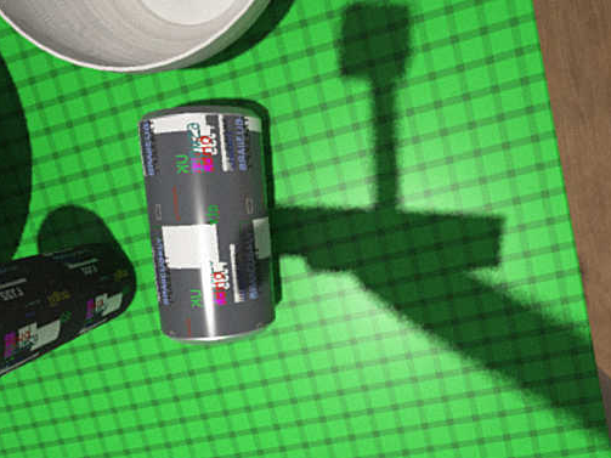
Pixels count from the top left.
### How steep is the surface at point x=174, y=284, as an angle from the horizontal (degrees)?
about 20°

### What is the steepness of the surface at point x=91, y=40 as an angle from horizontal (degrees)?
about 63°

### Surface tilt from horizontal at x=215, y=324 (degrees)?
about 16°

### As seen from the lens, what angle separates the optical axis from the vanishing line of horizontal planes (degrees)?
about 79°

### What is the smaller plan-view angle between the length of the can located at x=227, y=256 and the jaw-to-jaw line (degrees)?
about 86°

